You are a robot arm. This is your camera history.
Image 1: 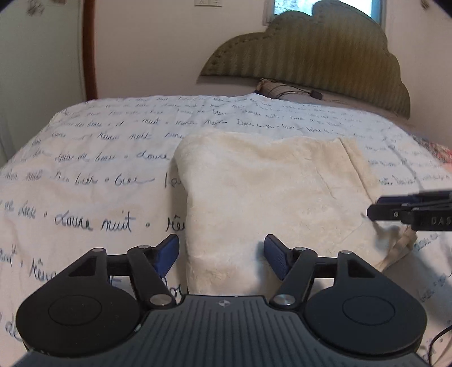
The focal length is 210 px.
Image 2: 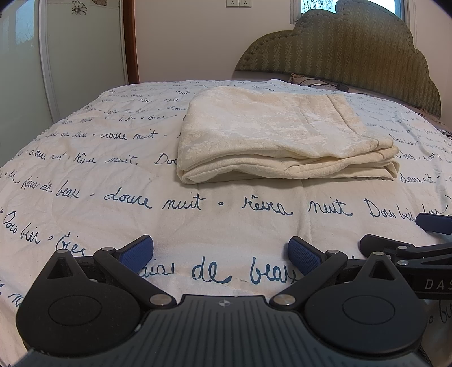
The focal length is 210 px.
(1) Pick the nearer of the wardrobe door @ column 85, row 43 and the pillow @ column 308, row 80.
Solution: the wardrobe door
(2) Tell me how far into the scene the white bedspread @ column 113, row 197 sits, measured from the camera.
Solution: 17.6 cm
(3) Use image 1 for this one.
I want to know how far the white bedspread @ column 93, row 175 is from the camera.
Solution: 24.1 cm
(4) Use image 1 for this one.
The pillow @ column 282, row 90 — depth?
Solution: 105.4 cm
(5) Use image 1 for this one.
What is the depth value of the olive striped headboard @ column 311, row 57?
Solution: 118.5 cm
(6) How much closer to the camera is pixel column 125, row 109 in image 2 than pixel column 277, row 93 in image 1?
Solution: 65.4 cm
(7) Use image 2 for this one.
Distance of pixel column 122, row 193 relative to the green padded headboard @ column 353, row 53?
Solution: 174.5 cm
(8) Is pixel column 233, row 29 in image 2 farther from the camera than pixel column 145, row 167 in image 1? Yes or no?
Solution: yes
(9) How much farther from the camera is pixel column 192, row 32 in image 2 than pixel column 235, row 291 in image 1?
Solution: 106.7 cm
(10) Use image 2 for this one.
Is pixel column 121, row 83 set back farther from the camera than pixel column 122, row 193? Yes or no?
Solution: yes
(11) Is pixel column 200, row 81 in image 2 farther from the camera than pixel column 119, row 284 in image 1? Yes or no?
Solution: yes
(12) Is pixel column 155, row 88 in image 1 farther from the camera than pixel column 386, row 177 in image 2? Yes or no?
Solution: yes
